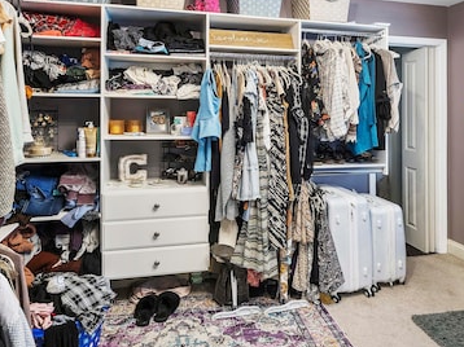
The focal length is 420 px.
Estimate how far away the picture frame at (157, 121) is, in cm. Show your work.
Endpoints: (158, 109), (158, 134)
Real span: about 18.3 cm
Span in pixels = 134 - 109 = 25 px
Distance = focal length * real span / span in pixels = 420 * 18.3 / 25 = 307.4 cm
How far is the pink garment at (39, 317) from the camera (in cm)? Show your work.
Endpoints: (41, 302), (41, 329)
Real span: about 13.0 cm
Span in pixels = 329 - 302 = 27 px
Distance = focal length * real span / span in pixels = 420 * 13.0 / 27 = 202.2 cm
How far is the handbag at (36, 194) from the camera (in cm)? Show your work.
Endpoints: (15, 199), (63, 199)
Real span: about 31.6 cm
Span in pixels = 63 - 15 = 48 px
Distance = focal length * real span / span in pixels = 420 * 31.6 / 48 = 276.5 cm
